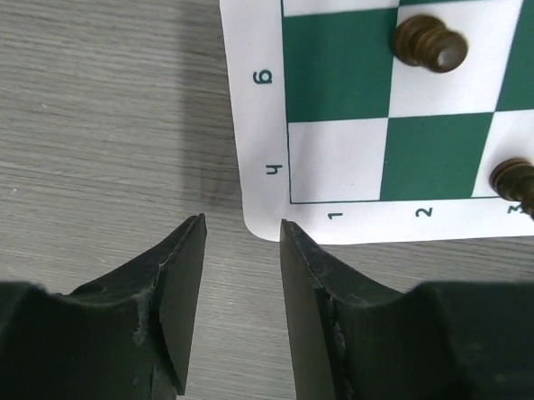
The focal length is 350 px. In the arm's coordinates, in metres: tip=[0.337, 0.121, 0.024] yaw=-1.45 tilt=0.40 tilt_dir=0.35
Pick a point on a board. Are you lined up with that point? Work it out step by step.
Board: at (365, 147)
Where the gripper would land: (243, 213)
Offset right in the image ≈ 0.048 m
Offset up in the image ≈ 0.033 m
Image right, in the arm's axes = (cos(yaw), sin(yaw)) = (cos(-1.45), sin(-1.45)) = (0.121, -0.993)
Image up, in the arm's axes = (-sin(yaw), cos(yaw)) = (0.993, 0.121)
Move = offset right × image right + offset up × image up = 0.048 × (0.121, -0.993) + 0.033 × (0.993, 0.121) = (0.039, -0.044) m
Goal = tip + move = (0.337, 0.121) + (0.039, -0.044) = (0.376, 0.077) m
Distance to move = √(0.039² + (-0.044)²) = 0.059 m
Lined up (within 0.02 m)? 0.059 ≥ 0.02, so no
